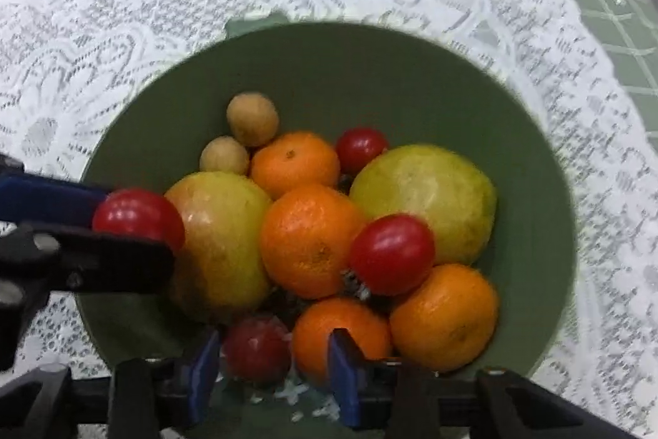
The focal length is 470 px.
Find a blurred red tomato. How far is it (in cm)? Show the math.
Location: (257, 348)
Opposite edges: (256, 315), (256, 386)
Span in the image = 386 − 315 = 71 px
Physical span ≈ 3.1 cm
Depth = focal length × physical span ÷ span in the image = 470 × 3.1 ÷ 71 = 20.5 cm
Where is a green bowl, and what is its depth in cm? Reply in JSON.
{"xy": [344, 70], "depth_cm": 22.5}
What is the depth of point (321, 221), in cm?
18.2
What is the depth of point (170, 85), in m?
0.212
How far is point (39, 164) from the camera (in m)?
0.303
